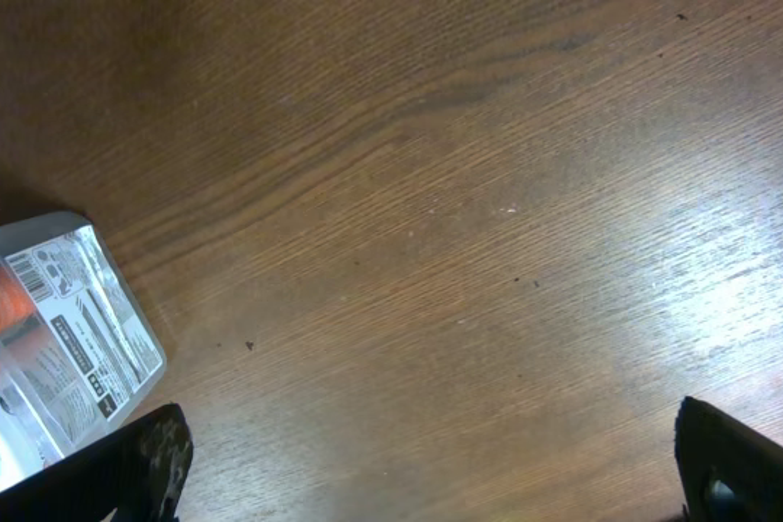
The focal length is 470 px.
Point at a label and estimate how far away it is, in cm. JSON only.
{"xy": [65, 274], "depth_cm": 23.2}
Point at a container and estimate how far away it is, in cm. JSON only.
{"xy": [60, 354], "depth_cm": 20.9}
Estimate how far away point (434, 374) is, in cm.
29.2
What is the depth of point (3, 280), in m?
0.202
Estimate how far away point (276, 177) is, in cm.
25.4
